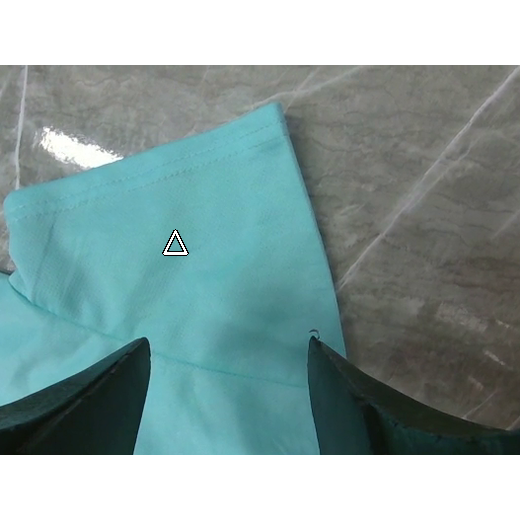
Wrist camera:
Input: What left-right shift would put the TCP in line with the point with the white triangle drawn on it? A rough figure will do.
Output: 3 cm to the left
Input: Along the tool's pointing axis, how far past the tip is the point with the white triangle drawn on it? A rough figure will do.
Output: 7 cm
